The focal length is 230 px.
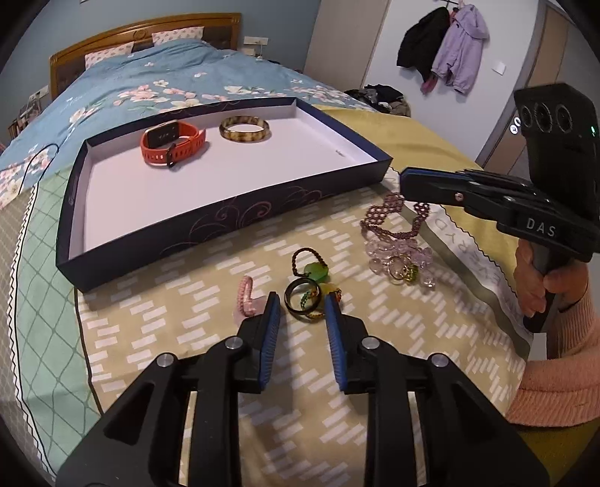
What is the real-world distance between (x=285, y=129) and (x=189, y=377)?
29.1cm

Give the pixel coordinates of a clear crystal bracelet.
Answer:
(397, 254)

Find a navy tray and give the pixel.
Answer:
[225,213]

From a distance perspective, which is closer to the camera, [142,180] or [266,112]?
[142,180]

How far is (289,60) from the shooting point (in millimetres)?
1983

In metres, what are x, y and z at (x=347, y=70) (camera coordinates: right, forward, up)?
(0.430, 1.716, 1.623)

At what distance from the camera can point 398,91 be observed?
1.390 meters

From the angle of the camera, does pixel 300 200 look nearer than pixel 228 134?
Yes

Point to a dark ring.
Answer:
[298, 301]

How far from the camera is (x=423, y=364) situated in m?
0.069

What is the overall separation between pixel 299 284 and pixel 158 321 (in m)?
0.087

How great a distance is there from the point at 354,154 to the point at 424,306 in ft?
0.630

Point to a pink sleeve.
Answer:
(555, 359)

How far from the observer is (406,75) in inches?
51.75

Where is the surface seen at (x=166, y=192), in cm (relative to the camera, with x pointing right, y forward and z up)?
(-11.4, 16.7, 4.1)

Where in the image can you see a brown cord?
(313, 269)

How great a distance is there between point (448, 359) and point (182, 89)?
89.8 cm

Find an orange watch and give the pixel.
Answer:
(172, 144)

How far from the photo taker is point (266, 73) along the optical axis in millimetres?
907

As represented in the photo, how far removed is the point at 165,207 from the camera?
6.17 inches

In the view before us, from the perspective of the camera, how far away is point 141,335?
9.8 cm

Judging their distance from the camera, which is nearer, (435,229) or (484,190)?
(484,190)

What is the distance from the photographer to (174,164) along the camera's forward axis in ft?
0.625
